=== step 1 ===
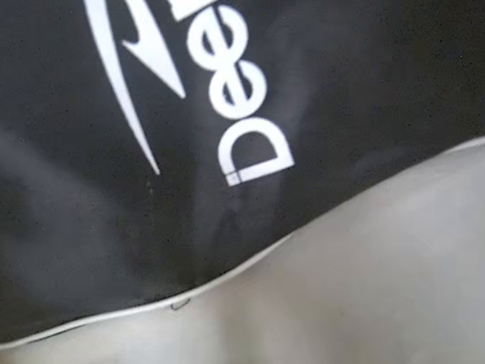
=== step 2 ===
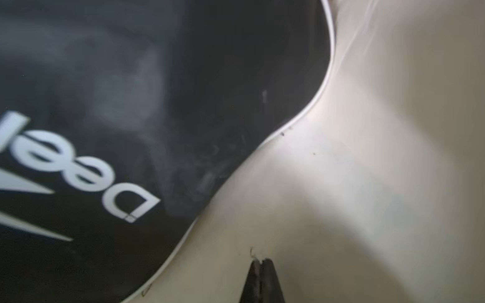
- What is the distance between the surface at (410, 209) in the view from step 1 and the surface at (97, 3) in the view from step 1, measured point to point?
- Roughly 13.2 cm
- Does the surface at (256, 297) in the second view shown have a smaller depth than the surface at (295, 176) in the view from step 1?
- Yes
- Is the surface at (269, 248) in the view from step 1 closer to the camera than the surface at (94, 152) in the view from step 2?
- No
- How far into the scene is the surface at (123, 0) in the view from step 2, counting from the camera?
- Roughly 7.9 cm
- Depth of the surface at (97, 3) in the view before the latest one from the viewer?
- Roughly 13.8 cm
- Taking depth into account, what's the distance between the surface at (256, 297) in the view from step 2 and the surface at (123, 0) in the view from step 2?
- Roughly 10.9 cm
